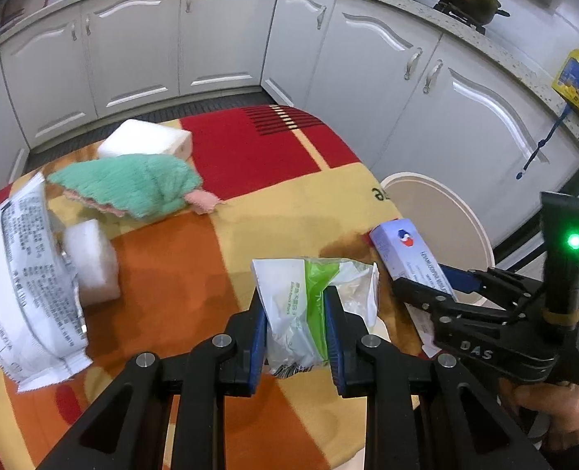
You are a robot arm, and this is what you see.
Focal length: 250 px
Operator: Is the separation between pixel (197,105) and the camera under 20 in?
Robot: Nope.
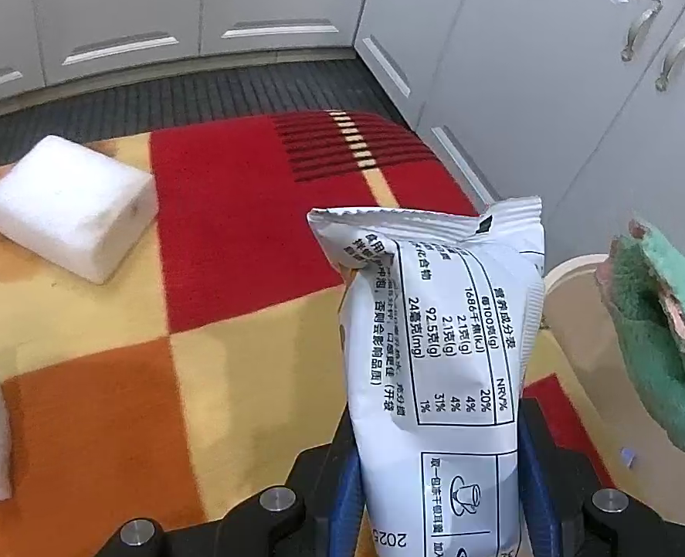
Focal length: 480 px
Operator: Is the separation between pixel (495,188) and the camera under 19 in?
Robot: Nope.
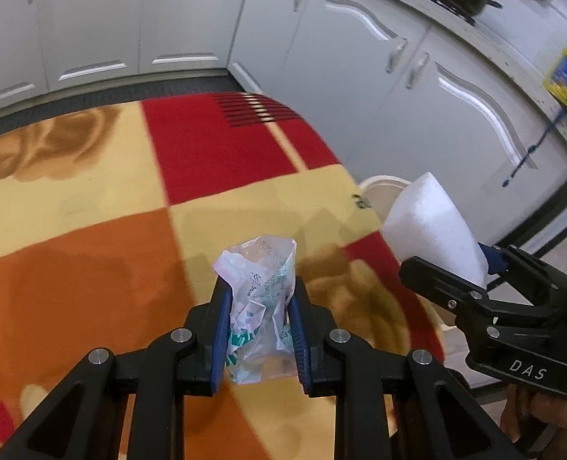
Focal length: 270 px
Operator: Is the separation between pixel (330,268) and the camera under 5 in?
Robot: Nope.
